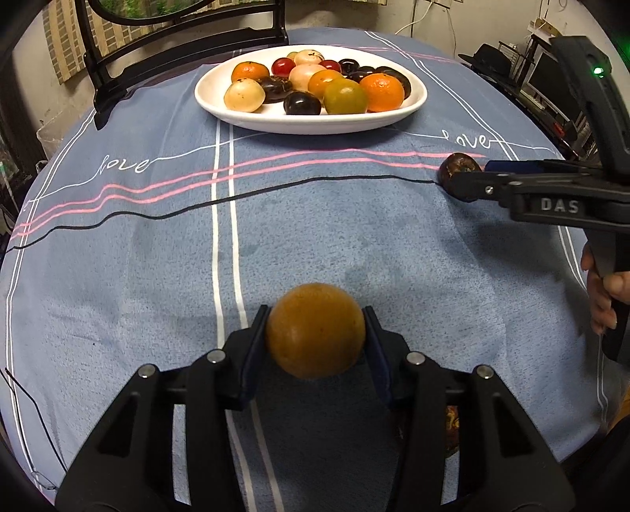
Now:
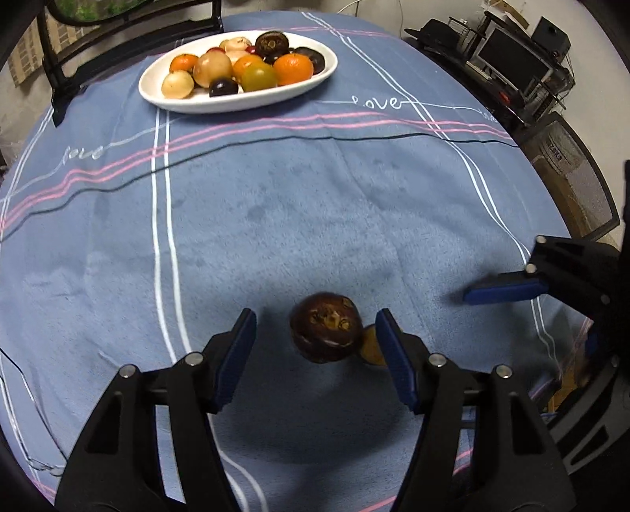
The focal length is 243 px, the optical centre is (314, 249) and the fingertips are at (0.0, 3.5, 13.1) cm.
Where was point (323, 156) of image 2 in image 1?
[427, 205]
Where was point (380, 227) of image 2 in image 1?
[492, 300]
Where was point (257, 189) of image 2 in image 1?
[356, 244]
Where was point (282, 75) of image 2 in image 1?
[371, 97]
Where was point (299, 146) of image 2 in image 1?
[400, 189]
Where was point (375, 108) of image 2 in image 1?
[467, 146]
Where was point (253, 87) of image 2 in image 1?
[338, 108]
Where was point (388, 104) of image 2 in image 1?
[477, 142]
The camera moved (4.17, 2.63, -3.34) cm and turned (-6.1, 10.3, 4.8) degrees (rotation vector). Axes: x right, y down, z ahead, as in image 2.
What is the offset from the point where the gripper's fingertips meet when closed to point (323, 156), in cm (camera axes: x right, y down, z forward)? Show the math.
Match in image 1: (427, 205)
Lens distortion: too large to triangulate
Depth by eye: about 20.2 cm
Right of the camera: about 0.7 cm
Down from the camera: about -8.2 cm
Offset = (right, down, depth) - fingertips = (0.7, -8.2, 20.2) - (0.0, 3.5, 13.1) = (0.7, -11.7, 7.1) cm
Between the fingers? no
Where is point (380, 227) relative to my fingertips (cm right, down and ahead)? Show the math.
Match in image 1: (492, 300)
Lens distortion: too large to triangulate
Depth by eye: about 17.9 cm
Right of the camera: about 5.0 cm
Down from the camera: about -1.7 cm
Offset = (right, down, depth) - fingertips = (5.0, -1.7, 17.9) - (0.0, 3.5, 13.1) = (5.0, -5.2, 4.8) cm
Between the fingers? no
